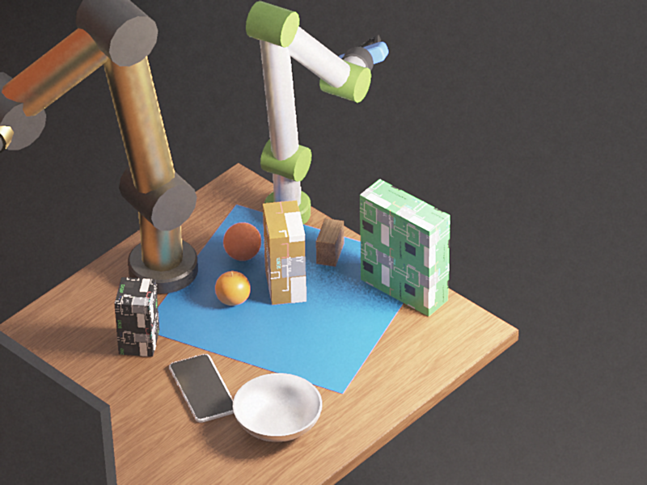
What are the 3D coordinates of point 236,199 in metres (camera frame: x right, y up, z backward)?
(-0.168, 0.084, -5.525)

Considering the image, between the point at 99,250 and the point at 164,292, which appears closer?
the point at 164,292

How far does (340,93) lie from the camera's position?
5323 mm

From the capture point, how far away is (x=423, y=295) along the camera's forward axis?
5.237 meters

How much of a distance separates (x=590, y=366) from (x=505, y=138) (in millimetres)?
783

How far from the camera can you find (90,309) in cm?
529.2

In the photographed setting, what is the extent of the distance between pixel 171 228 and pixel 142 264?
0.438 feet

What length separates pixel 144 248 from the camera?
5.297 meters

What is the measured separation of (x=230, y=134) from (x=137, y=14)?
1776 mm

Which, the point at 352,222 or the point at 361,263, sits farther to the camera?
the point at 352,222

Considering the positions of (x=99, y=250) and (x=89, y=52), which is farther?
(x=99, y=250)

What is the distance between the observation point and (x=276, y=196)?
213.82 inches

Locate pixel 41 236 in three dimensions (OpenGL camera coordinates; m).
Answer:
(-0.632, 0.014, -6.398)

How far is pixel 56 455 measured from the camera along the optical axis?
4499mm

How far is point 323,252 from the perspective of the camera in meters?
5.353

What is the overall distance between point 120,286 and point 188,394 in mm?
233

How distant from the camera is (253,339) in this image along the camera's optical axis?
5.222 meters
